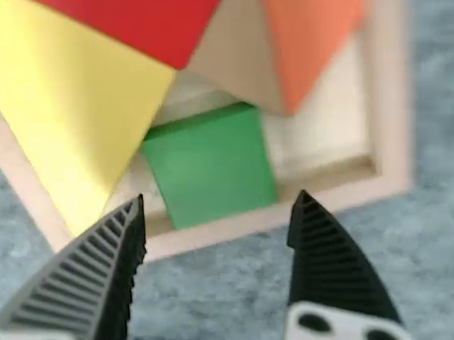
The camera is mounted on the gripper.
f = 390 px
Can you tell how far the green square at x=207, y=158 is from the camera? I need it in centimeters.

11.0 cm

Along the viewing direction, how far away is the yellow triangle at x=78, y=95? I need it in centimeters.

9.3 cm

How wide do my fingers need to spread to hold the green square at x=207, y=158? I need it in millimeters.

32 mm

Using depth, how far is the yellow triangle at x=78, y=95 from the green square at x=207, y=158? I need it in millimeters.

39 mm

